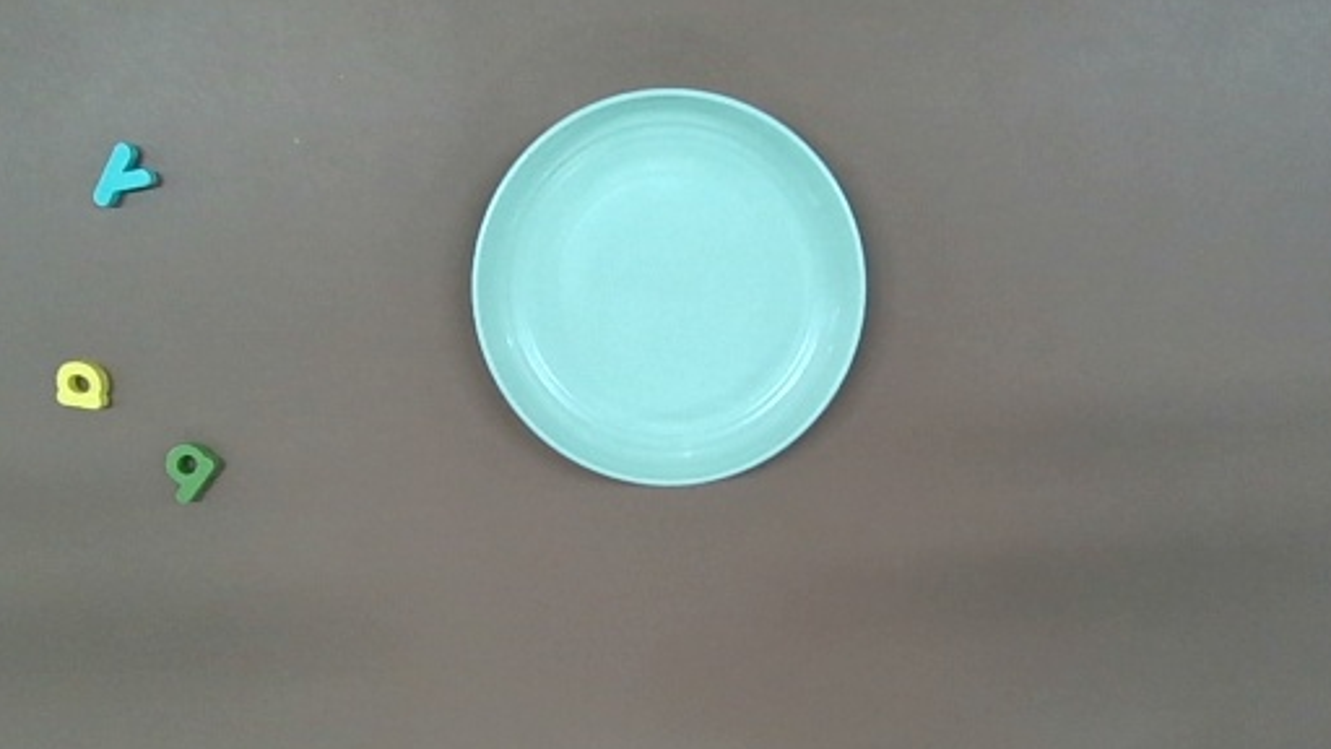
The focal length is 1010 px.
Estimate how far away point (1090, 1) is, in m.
0.49
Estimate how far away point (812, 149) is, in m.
0.51
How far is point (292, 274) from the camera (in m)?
0.53
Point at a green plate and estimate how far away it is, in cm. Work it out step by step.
Pixel: (671, 258)
Edges: (669, 89), (669, 485)
Apparent size = 485 - 89 = 396 px
Physical size: about 19.9 cm
Distance = focal length * physical size / apparent size = 1010 * 19.9 / 396 = 50.8 cm
